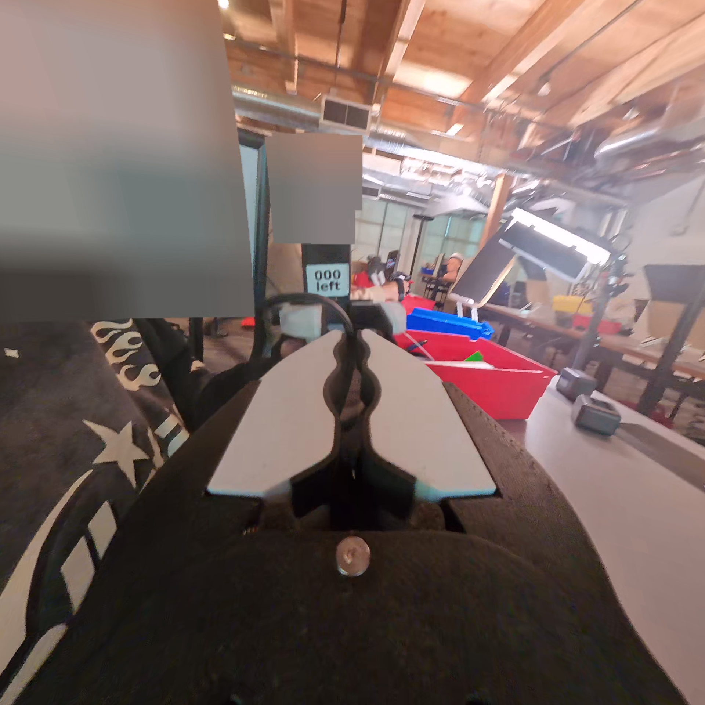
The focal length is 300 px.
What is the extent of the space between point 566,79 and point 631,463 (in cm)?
511.5

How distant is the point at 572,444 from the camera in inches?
19.63

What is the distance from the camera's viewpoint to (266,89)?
3696 millimetres

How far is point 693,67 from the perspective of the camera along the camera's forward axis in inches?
101.07

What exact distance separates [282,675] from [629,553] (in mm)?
426

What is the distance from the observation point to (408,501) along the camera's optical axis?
0.068 metres

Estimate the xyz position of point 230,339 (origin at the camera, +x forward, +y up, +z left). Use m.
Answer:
(3.042, 0.130, 1.256)

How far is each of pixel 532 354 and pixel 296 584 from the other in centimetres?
303.3

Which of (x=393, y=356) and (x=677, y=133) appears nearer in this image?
(x=393, y=356)

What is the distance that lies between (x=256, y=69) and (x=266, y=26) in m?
0.568

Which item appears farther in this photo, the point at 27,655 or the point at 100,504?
the point at 100,504

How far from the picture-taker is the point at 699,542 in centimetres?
33.2

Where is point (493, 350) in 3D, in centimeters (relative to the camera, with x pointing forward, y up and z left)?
(66.0, 0.5, -31.4)

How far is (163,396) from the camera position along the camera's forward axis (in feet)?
1.063

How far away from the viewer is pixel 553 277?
3327 mm

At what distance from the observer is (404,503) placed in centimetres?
6.9

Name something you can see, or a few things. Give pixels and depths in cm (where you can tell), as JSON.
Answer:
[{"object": "red bin", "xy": [484, 385], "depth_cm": 48.6}, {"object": "thin black cable", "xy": [335, 310]}, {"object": "table", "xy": [610, 515], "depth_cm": 35.0}]

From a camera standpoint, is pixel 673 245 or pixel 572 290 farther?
pixel 673 245
